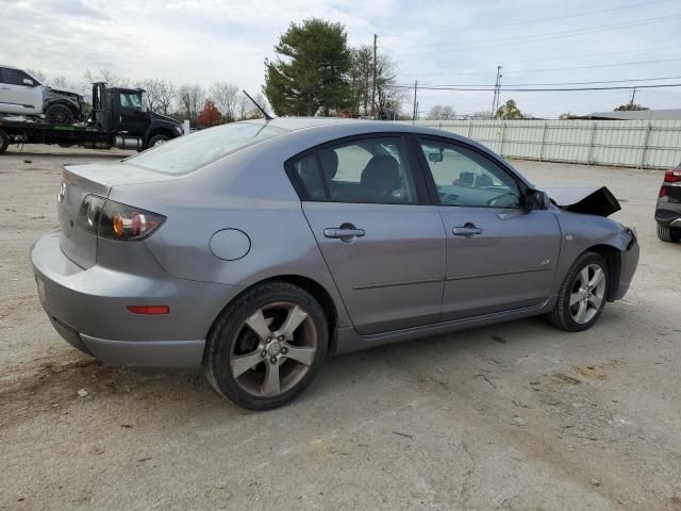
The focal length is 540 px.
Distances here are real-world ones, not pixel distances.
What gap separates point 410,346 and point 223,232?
1.89m

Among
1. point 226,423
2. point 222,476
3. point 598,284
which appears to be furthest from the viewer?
point 598,284

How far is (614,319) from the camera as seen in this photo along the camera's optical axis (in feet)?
15.8

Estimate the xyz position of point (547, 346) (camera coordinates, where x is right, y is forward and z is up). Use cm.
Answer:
(158, 408, -69)

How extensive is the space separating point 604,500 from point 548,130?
32623 millimetres

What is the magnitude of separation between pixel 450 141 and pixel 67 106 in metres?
19.9

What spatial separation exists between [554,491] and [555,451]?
0.33 meters

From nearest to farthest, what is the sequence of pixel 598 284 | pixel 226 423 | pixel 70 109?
pixel 226 423 < pixel 598 284 < pixel 70 109

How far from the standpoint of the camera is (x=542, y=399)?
3215mm

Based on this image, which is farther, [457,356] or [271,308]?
[457,356]

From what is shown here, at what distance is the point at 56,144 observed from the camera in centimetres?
1947

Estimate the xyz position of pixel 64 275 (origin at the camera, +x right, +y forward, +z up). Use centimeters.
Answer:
(-138, 267, -10)

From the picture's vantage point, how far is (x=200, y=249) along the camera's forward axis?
2.52 meters

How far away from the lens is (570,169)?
89.0 feet

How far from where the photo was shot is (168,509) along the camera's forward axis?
2.13 metres

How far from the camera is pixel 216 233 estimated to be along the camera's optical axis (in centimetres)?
256

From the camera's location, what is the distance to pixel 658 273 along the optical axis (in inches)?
263

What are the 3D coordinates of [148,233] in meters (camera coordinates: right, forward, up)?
(-0.88, 2.47, 0.10)

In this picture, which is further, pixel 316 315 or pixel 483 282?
pixel 483 282

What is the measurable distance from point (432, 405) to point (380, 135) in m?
1.64

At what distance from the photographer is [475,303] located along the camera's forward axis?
3.65 m

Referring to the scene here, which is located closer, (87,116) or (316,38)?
(87,116)

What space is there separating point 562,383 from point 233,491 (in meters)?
2.24
